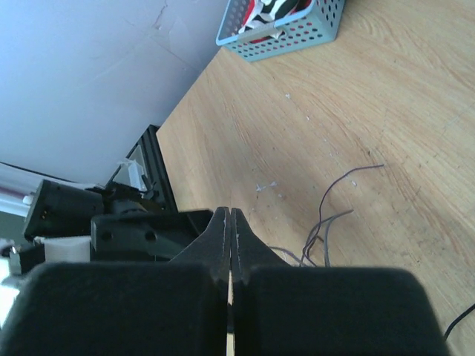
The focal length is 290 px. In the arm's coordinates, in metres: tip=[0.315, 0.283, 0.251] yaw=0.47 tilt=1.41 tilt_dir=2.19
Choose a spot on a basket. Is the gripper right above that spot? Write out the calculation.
Basket: at (312, 26)
Where the gripper would land: (393, 272)
Offset right in the image ~ -0.013 m
Offset up in the image ~ 0.349 m
Image right, in the arm's axes = (cos(yaw), sin(yaw)) = (cos(0.47), sin(0.47)) = (0.892, 0.453)
Image up, in the arm's axes = (-sin(yaw), cos(yaw)) = (-0.453, 0.892)
Move = offset right * image right + offset up * image up = -0.013 * (0.892, 0.453) + 0.349 * (-0.453, 0.892) = (-0.170, 0.305) m
New position = tip + move = (0.315, 0.283) + (-0.170, 0.305) = (0.145, 0.588) m
Length of the move = sqrt((-0.170)**2 + 0.305**2) = 0.349 m
Lined up (within 0.02 m)? 0.349 >= 0.02, so no
